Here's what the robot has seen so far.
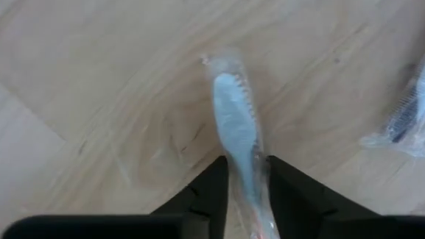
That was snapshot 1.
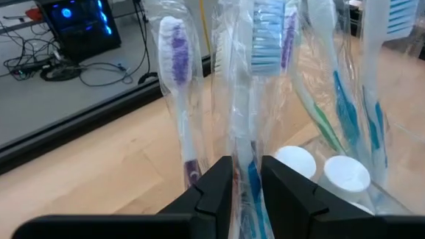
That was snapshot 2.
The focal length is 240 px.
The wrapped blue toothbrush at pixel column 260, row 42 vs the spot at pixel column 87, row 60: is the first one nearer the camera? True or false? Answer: true
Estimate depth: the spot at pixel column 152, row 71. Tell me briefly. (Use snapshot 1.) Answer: Maybe 0.099 meters.
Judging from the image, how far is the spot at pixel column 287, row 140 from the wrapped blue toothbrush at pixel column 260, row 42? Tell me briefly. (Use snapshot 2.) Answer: Close to 0.171 meters.
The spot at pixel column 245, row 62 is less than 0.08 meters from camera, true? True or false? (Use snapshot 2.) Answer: false
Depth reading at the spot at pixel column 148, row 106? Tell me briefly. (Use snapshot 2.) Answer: About 0.306 meters.
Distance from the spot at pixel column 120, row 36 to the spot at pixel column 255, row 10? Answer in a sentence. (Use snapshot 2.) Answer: They're about 2.445 meters apart.
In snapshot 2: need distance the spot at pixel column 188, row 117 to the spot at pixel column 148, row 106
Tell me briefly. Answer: approx 0.210 meters
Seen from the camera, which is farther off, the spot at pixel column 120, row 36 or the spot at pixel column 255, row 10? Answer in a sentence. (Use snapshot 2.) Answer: That's the spot at pixel column 120, row 36.
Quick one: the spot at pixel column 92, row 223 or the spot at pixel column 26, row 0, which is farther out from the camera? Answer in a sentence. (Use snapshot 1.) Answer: The spot at pixel column 26, row 0 is further away.
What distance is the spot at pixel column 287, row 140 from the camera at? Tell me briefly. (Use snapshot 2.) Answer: Close to 0.255 meters.
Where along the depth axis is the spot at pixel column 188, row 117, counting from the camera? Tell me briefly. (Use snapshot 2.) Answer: Somewhere near 0.109 meters.
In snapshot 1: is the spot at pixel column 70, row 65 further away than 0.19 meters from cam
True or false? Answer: false
